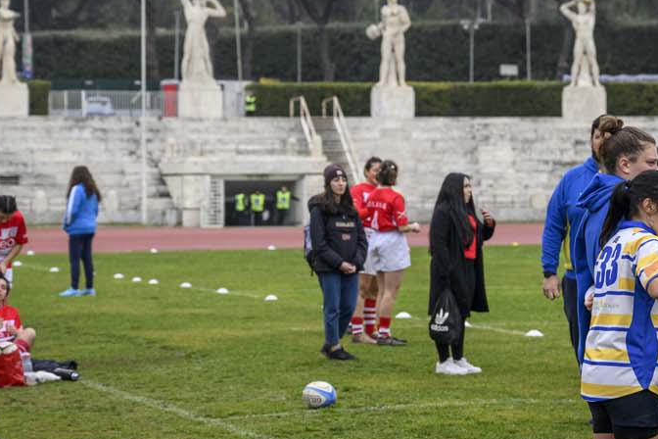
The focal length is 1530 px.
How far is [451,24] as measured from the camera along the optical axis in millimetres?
68008

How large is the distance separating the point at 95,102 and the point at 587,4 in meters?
14.0

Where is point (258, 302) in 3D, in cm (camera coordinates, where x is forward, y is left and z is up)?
(1962, 88, -104)

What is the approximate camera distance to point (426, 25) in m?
67.9

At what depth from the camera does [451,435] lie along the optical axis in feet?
33.6

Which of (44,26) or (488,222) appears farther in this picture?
(44,26)

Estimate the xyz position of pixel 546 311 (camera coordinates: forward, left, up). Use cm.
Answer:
(1826, -261, -110)

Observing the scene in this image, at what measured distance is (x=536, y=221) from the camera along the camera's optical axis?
39.5 metres

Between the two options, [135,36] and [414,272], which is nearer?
[414,272]

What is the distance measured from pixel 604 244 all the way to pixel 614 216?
0.14 m

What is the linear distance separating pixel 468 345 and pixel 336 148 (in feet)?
88.9

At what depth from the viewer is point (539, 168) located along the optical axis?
4176 cm

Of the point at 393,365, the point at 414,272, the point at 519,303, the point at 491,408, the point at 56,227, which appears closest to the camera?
the point at 491,408

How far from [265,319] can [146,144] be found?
77.6ft

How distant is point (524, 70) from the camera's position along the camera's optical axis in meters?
66.9

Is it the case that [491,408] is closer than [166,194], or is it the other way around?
[491,408]

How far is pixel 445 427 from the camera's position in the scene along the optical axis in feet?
34.5

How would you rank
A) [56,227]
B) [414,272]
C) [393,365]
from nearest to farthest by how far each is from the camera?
[393,365] < [414,272] < [56,227]

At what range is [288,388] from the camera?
12497 millimetres

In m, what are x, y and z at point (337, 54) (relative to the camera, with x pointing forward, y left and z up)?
(70.99, -0.38, 7.67)

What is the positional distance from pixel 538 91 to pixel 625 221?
3709 cm

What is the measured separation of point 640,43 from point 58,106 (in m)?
33.4

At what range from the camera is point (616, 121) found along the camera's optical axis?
8243 millimetres
